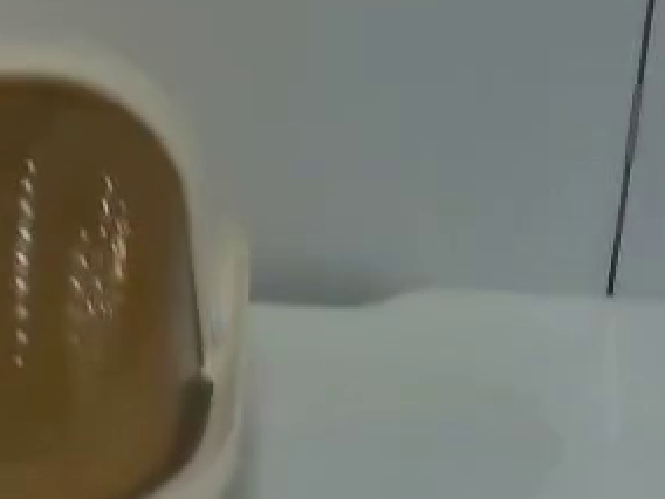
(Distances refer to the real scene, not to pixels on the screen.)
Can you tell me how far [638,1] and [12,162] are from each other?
378 mm

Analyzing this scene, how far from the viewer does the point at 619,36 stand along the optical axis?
77.1 centimetres

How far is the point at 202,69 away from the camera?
0.81m

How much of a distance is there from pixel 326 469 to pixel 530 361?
15.0cm

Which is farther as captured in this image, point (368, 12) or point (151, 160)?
point (368, 12)

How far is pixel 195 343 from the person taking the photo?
561mm

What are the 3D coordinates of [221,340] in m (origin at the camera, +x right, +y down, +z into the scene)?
(-0.045, 0.037, 0.576)

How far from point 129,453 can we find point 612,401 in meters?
0.34

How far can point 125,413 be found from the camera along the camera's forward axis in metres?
0.51

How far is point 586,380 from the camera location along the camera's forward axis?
786 millimetres

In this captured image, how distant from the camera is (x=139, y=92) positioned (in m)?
0.56

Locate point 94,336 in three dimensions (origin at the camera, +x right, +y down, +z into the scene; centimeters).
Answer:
(-8.6, 3.1, 51.2)

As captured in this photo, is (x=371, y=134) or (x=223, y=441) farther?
(x=371, y=134)

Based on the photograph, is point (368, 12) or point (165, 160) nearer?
point (165, 160)

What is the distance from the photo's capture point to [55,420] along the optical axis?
1.633 feet

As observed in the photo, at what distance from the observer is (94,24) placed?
79.9 cm

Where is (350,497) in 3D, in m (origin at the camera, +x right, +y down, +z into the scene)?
(0.009, 0.123, 0.700)

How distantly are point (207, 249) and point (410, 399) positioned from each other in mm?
222

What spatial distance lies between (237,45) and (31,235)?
310 millimetres

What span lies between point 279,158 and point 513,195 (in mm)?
138

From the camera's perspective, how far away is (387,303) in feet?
2.80
